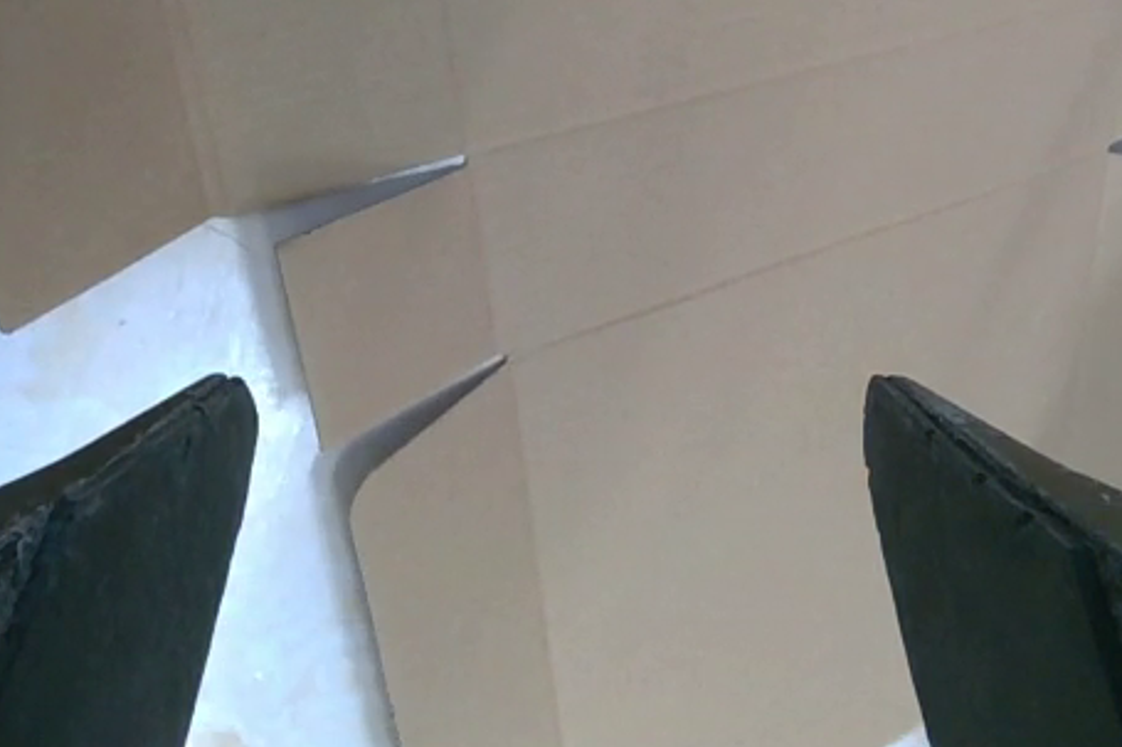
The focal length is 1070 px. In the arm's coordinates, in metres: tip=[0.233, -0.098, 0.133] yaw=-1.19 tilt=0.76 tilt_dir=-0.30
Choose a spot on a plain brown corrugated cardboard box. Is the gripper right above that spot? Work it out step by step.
Plain brown corrugated cardboard box: pixel (765, 28)
Where the gripper would land: (289, 213)
Offset right in the picture ≈ 0.140 m
Offset up in the picture ≈ 0.037 m
Picture right, in the arm's axes = (cos(yaw), sin(yaw)) = (cos(-1.19), sin(-1.19)) = (0.372, -0.928)
Picture up, in the arm's axes = (-sin(yaw), cos(yaw)) = (0.928, 0.372)
Move = offset right × picture right + offset up × picture up = 0.140 × (0.372, -0.928) + 0.037 × (0.928, 0.372) = (0.086, -0.116) m
New position = tip + move = (0.233, -0.098) + (0.086, -0.116) = (0.319, -0.214) m
Distance to move = √(0.086² + (-0.116)²) = 0.144 m
Lined up (within 0.02 m)? 0.144 ≥ 0.02, so no
